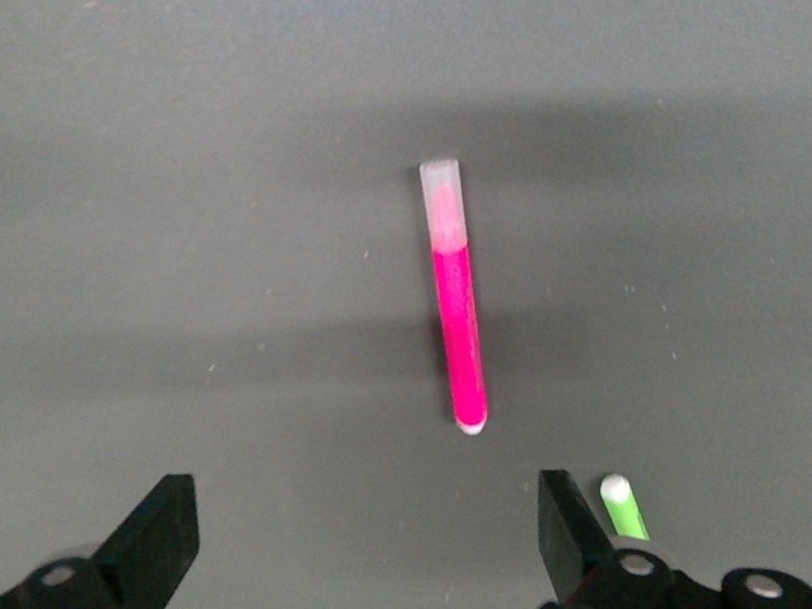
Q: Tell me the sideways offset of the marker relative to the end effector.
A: 3.1 cm right.
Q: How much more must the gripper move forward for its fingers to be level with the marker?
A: 9.5 cm.
